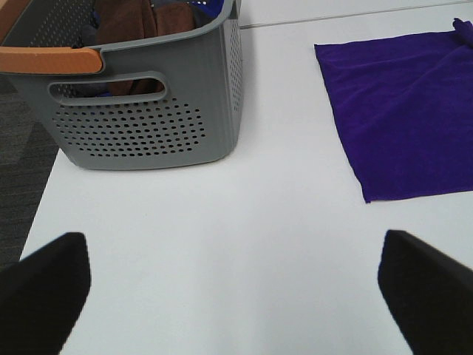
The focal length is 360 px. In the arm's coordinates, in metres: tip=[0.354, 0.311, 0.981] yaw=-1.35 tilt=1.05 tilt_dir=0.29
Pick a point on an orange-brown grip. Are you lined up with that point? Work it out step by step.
Orange-brown grip: pixel (48, 60)
Spot straight below the gripper: below the picture
Error right in the picture ≈ -0.177 m
Error up in the picture ≈ 0.231 m
Picture right, in the arm's axes = (cos(yaw), sin(yaw)) = (cos(-1.35), sin(-1.35)) = (0.219, -0.976)
Picture up, in the arm's axes = (-sin(yaw), cos(yaw)) = (0.976, 0.219)
Move = error right × picture right + error up × picture up = -0.177 × (0.219, -0.976) + 0.231 × (0.976, 0.219) = (0.187, 0.223) m
New position = tip + move = (0.354, 0.311) + (0.187, 0.223) = (0.541, 0.534) m
Distance to move = √(0.187² + 0.223²) = 0.291 m
Lined up (within 0.02 m)? 0.291 ≥ 0.02, so no
